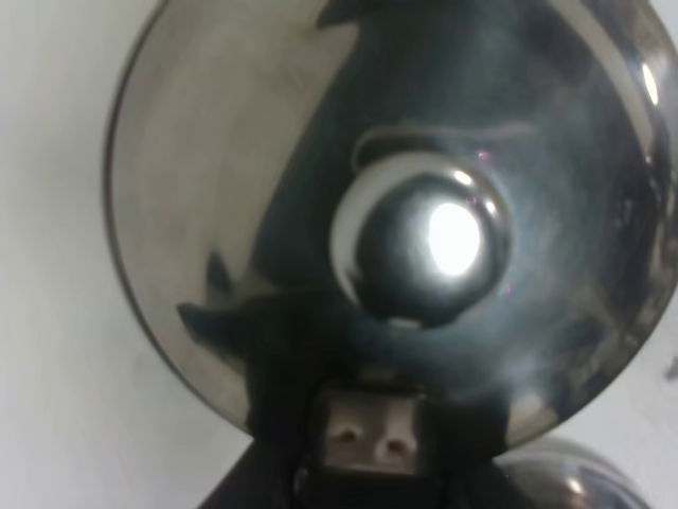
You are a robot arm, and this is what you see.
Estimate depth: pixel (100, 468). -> About 24.8 cm
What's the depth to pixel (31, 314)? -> About 25.4 cm
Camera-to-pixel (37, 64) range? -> About 25.8 cm
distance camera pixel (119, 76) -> About 25.2 cm
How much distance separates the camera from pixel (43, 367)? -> About 25.3 cm
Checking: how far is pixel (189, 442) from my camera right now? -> About 24.5 cm
